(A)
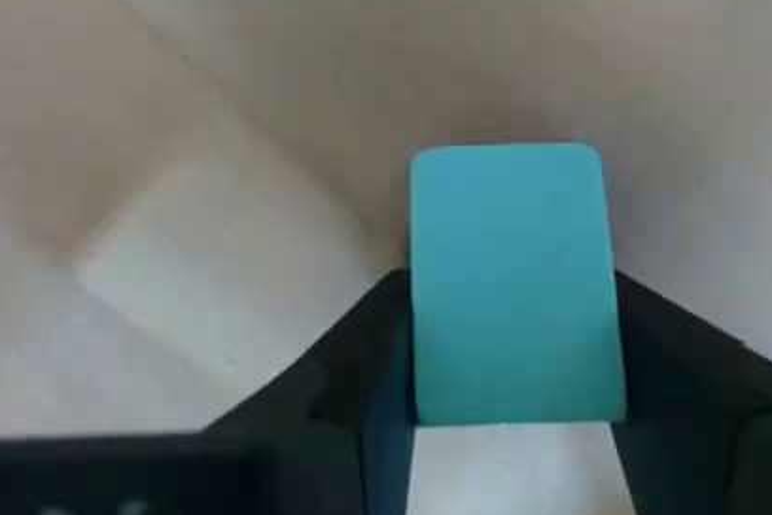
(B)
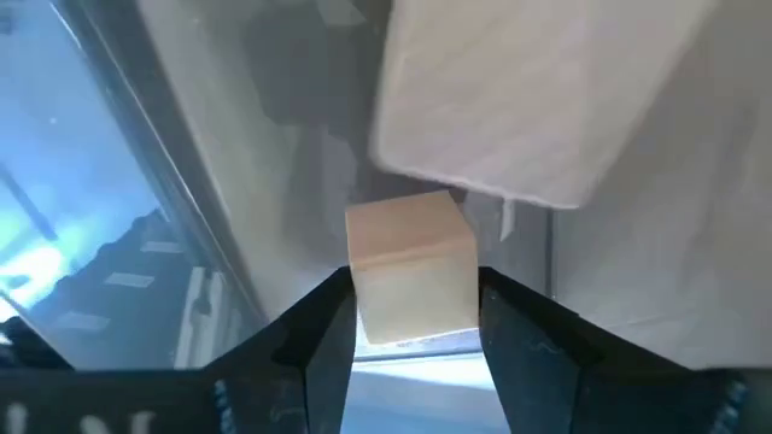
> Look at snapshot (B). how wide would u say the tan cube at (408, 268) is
1.2 inches
